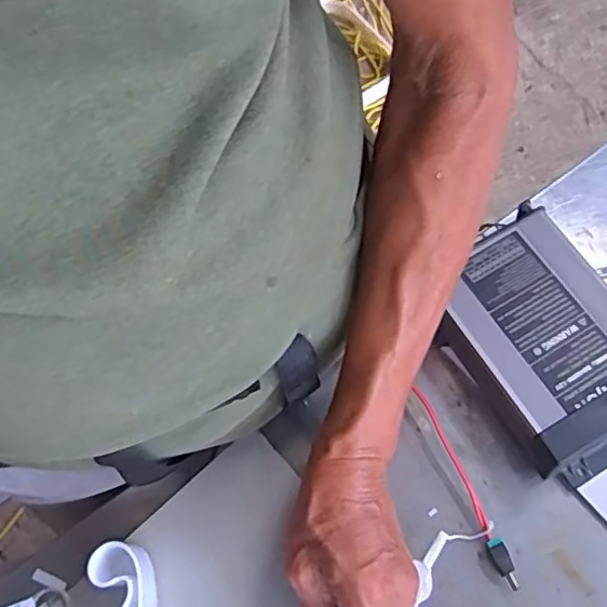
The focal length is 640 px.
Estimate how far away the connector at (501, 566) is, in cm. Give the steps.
Edges: (491, 537), (515, 591)
True span ≈ 4.0 cm
Apparent span = √((515 − 491)² + (591 − 537)²) = 59 px
Depth = focal length × true span ÷ apparent span = 640 × 4.0 ÷ 59 = 43.4 cm
